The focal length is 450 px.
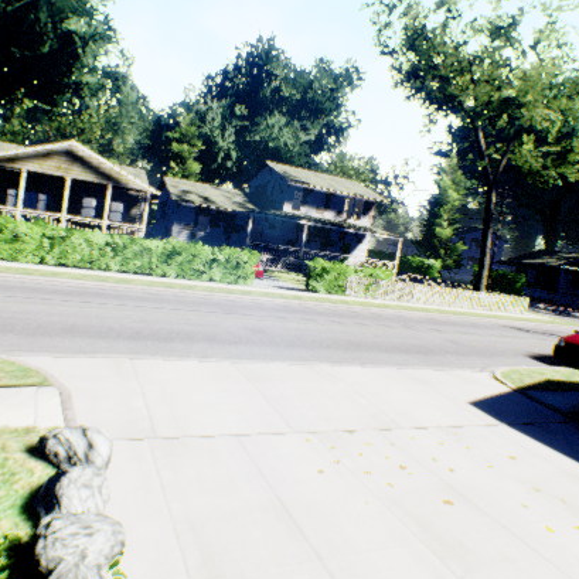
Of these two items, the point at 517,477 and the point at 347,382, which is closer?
the point at 517,477

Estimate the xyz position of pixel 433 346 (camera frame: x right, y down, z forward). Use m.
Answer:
(4.93, 1.88, 16.00)

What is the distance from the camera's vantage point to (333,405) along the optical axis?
28.0ft

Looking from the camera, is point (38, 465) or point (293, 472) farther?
point (293, 472)

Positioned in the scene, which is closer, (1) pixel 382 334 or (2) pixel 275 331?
(2) pixel 275 331

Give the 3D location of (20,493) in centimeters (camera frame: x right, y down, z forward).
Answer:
(-273, 205, 465)

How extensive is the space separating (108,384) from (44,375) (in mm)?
1015

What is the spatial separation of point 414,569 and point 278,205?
40552 mm

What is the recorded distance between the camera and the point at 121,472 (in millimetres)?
5322

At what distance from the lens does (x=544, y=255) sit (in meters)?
64.4

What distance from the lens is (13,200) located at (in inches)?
1544

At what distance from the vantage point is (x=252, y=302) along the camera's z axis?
19.2 metres

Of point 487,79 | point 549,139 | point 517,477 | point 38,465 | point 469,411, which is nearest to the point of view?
point 38,465

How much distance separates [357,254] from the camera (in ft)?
154

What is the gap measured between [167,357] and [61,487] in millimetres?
5452

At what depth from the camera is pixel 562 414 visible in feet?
34.3

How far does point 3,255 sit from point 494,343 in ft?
67.0

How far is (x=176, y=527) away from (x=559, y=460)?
653 cm

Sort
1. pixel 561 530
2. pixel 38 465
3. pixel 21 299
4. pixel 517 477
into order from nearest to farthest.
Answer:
pixel 38 465, pixel 561 530, pixel 517 477, pixel 21 299

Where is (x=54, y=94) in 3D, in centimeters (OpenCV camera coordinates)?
(-3281, -2731, 5991)

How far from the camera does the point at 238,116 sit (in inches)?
2356

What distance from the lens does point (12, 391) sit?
6638 millimetres

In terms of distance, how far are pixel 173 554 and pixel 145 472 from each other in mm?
1369
